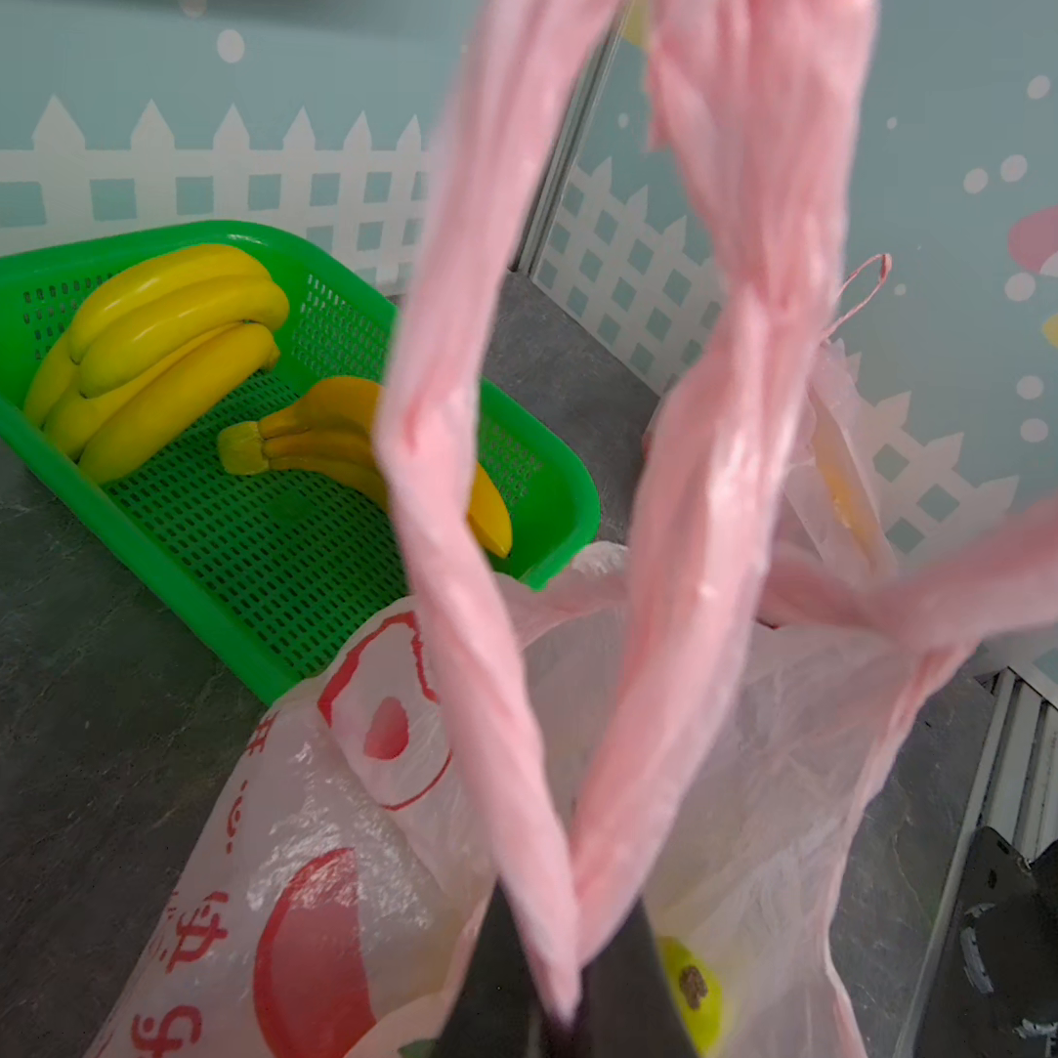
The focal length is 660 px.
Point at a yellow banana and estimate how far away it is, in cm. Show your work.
Pixel: (173, 319)
Edges: (80, 364), (278, 289)
Size in the image = √((278 - 80)² + (364 - 289)²) = 212 px
Physical size ≈ 13.4 cm
Distance from the camera = focal length × physical size / size in the image = 660 × 13.4 / 212 = 41.7 cm
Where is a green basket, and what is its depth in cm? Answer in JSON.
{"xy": [271, 560], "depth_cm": 44.4}
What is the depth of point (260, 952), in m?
0.170
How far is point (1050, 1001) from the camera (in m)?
0.394
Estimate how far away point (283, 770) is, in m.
0.198
